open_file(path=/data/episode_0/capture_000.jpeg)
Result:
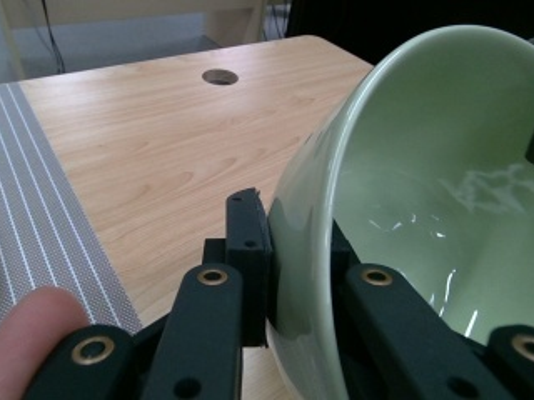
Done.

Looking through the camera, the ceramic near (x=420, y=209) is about 6.8in away.
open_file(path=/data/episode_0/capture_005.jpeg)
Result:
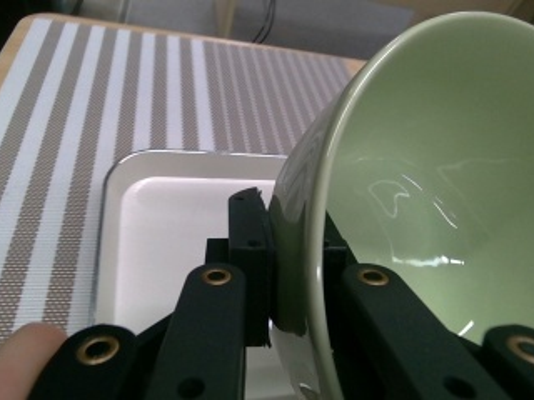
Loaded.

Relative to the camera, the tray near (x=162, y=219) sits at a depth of 8.2in.
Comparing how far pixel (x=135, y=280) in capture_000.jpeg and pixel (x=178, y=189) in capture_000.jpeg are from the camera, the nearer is pixel (x=135, y=280) in capture_000.jpeg.
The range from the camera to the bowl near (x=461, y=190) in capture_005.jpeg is 6.7in.
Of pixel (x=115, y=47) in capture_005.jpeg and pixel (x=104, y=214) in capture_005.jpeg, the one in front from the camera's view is pixel (x=104, y=214) in capture_005.jpeg.
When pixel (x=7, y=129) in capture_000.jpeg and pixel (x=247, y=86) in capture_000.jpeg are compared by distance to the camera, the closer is pixel (x=7, y=129) in capture_000.jpeg.
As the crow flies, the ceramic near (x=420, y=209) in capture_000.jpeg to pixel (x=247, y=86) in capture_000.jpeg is 14.3in.
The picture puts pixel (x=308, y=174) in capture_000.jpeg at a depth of 3.2in.
